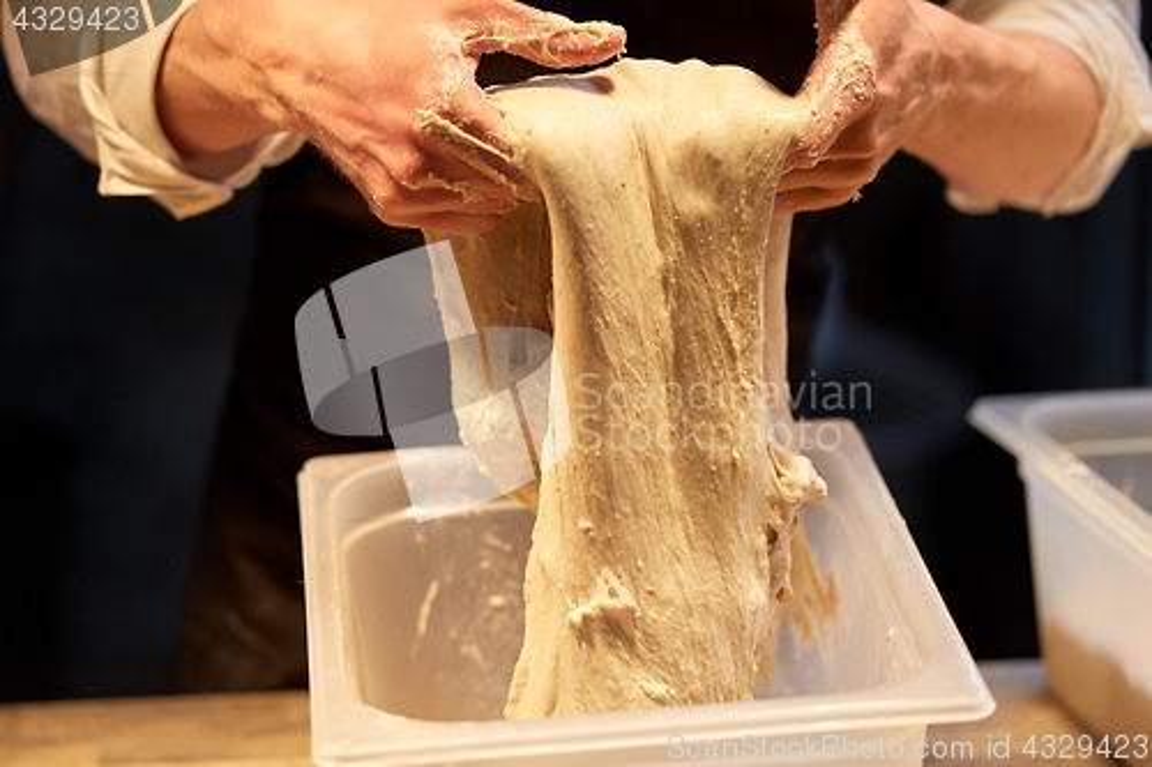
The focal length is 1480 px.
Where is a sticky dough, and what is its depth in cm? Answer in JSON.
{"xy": [657, 328], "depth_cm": 59.1}
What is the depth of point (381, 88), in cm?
57.0
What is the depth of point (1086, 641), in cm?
77.6
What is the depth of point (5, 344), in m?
0.867
